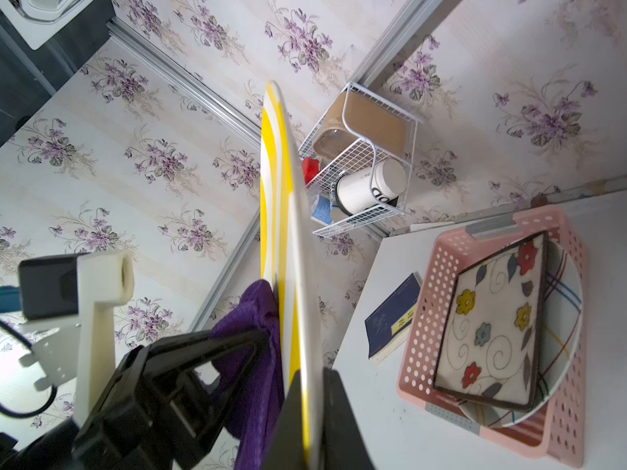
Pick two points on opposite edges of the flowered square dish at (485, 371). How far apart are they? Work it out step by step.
True span ≈ 21.4 cm
Opposite edges: (482, 402), (497, 252)
Span in pixels = sqrt((497 - 482)^2 + (402 - 252)^2) = 151 px
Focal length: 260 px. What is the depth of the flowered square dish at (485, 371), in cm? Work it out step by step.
Distance from the camera = focal length * true span / span in pixels = 260 * 21.4 / 151 = 36.8 cm
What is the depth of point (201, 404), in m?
0.17
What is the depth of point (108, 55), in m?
0.67
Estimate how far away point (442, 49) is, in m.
0.41
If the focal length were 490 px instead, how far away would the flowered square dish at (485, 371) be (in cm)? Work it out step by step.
Distance from the camera = focal length * true span / span in pixels = 490 * 21.4 / 151 = 69.4 cm
